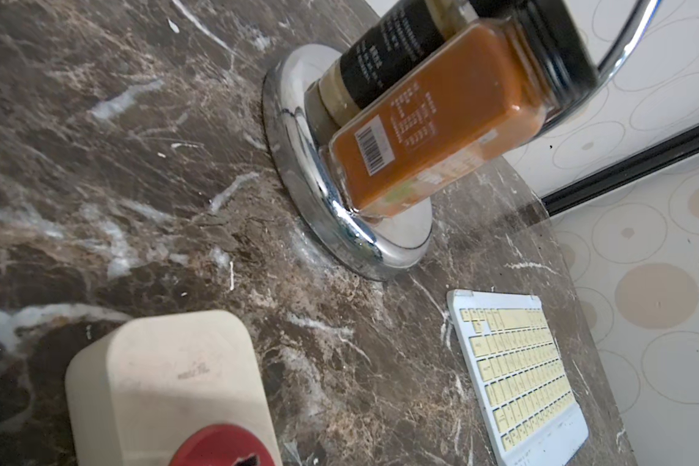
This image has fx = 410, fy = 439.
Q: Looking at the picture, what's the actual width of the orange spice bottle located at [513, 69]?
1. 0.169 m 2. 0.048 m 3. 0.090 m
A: 2. 0.048 m
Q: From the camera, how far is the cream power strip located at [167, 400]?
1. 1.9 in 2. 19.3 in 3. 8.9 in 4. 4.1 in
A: 4. 4.1 in
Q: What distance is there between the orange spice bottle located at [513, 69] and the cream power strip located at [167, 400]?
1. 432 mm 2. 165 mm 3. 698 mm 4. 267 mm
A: 2. 165 mm
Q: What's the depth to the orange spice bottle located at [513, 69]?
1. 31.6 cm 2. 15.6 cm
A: 2. 15.6 cm
